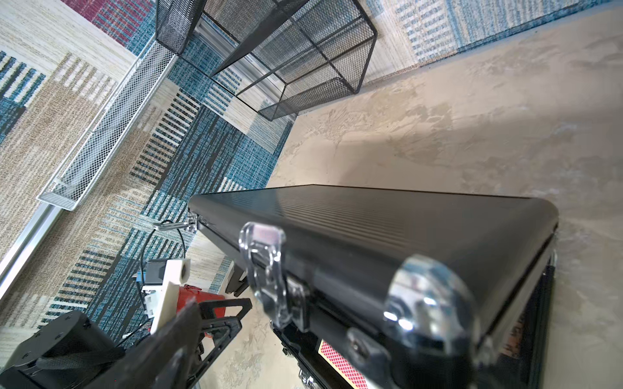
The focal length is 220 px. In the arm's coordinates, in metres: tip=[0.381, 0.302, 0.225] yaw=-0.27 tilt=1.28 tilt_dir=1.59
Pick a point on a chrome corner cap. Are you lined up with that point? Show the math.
Chrome corner cap: at (431, 316)
Where the gripper would land if it went straight down: (309, 317)
Offset right in the picture ≈ 0.050 m
Offset up in the picture ≈ -0.007 m
Picture right, in the arm's axes = (cos(yaw), sin(yaw)) = (cos(-0.27), sin(-0.27)) = (0.964, -0.267)
Picture up, in the arm's axes = (-sin(yaw), cos(yaw)) = (0.267, 0.964)
Move = offset right × picture right + offset up × picture up = 0.050 × (0.964, -0.267) + (-0.007) × (0.267, 0.964) = (0.046, -0.020) m
Goal = tip + move = (0.381, 0.302) + (0.046, -0.020) = (0.427, 0.282) m
Distance to move = √(0.046² + (-0.020)²) = 0.050 m
Lined up (within 0.02 m)? 0.050 ≥ 0.02, so no
